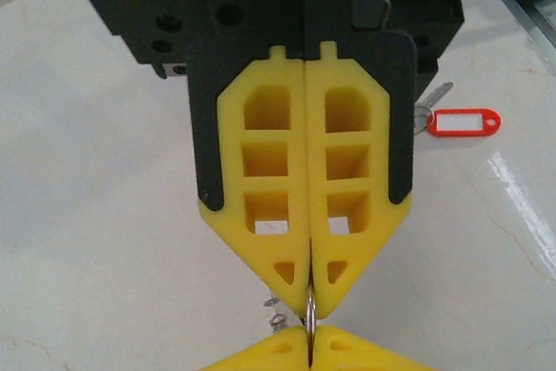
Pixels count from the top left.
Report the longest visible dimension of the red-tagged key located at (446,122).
1.9in.
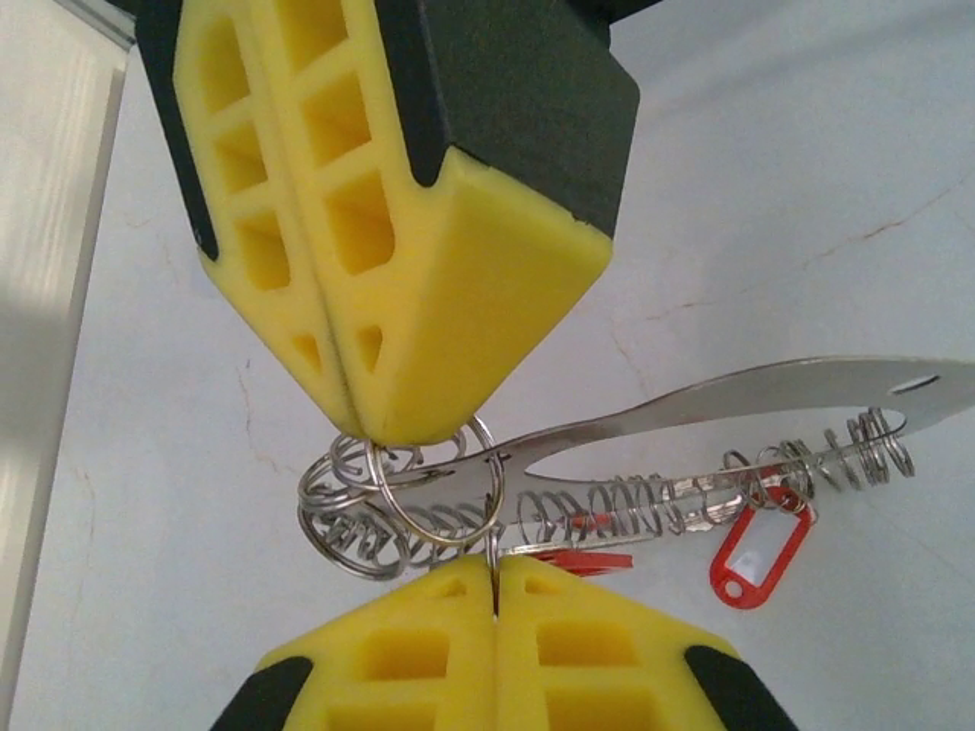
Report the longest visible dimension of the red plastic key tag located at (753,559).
1.9in.
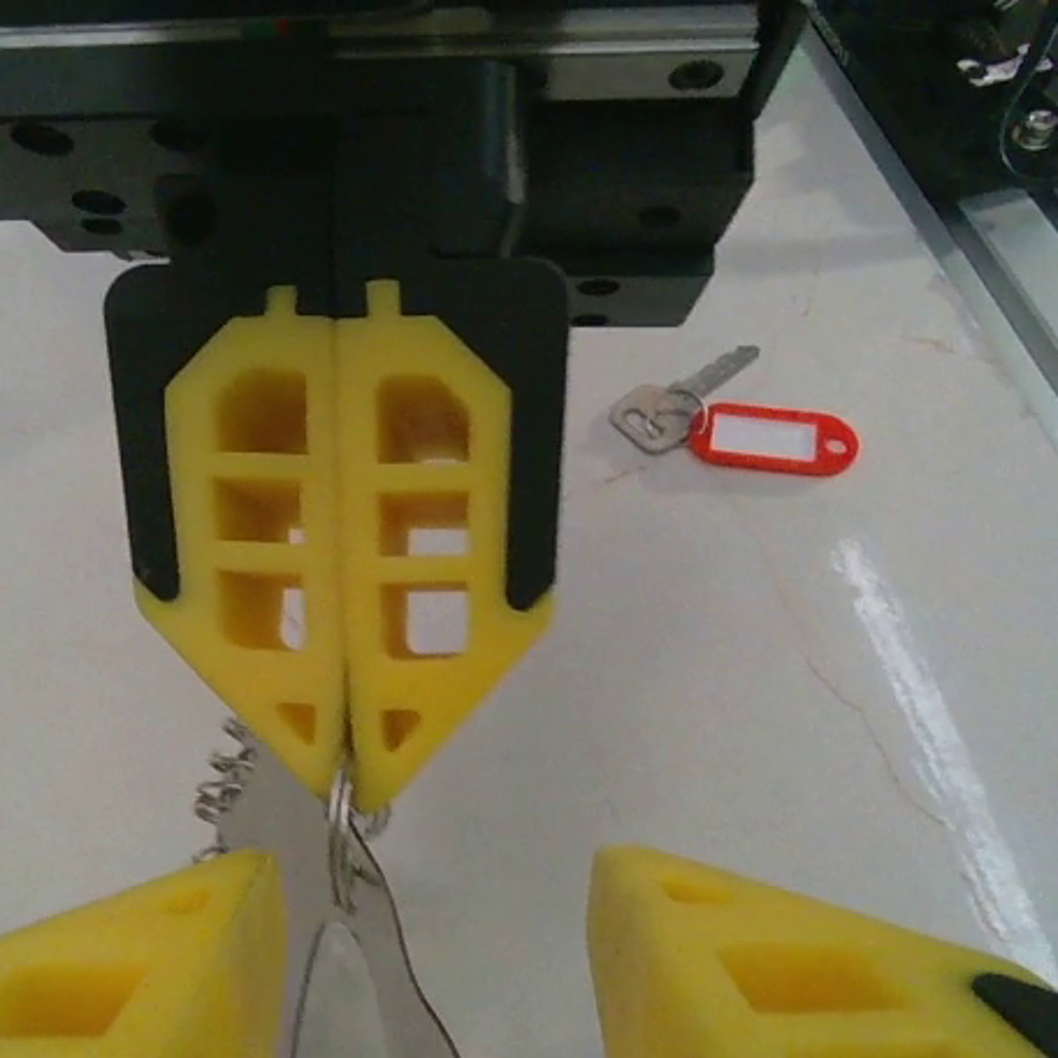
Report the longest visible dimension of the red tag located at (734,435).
1.9in.
